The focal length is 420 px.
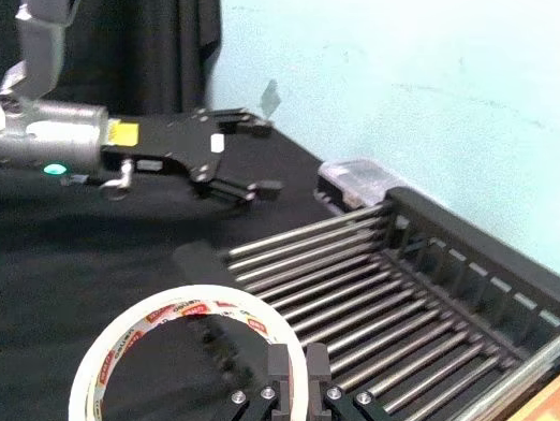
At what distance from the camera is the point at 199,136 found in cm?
37.6

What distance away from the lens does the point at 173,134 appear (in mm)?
372

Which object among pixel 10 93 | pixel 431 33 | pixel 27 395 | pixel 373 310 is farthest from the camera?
pixel 431 33

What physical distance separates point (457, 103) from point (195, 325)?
372 millimetres

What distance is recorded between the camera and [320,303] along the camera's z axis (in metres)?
0.39

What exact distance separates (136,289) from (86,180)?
0.11 meters

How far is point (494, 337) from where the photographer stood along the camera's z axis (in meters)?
0.37

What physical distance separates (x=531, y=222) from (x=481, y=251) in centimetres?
10.8

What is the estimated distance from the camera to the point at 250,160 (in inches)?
27.34

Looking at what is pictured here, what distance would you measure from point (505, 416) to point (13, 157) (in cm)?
41.4

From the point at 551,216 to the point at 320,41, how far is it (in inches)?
16.98

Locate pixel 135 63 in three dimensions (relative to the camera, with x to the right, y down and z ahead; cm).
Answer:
(-34.1, -34.5, 100.9)

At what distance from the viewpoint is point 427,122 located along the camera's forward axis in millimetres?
522

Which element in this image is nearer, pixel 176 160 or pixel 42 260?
pixel 176 160

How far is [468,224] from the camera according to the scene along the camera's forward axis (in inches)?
15.78

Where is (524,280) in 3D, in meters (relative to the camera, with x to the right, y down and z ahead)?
(0.198, 0.057, 0.337)

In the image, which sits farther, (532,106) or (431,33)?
(431,33)

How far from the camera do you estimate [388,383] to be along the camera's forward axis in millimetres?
327

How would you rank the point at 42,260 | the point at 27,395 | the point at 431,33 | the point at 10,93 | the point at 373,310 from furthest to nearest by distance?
the point at 431,33, the point at 42,260, the point at 373,310, the point at 10,93, the point at 27,395

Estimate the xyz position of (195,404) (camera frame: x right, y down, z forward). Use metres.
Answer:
(-0.062, 0.143, 0.306)

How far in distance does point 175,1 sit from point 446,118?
0.70m

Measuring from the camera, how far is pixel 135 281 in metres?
0.41
